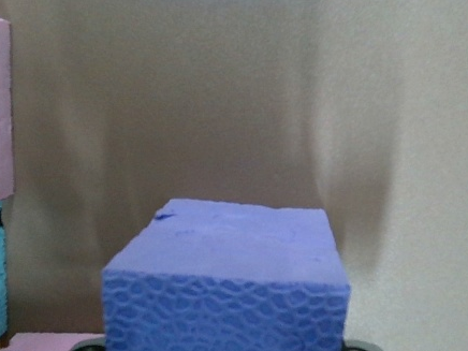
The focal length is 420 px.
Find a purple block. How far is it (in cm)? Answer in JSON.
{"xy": [224, 298], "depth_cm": 9.7}
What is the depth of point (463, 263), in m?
0.16
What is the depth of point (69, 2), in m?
0.14
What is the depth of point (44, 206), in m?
0.16
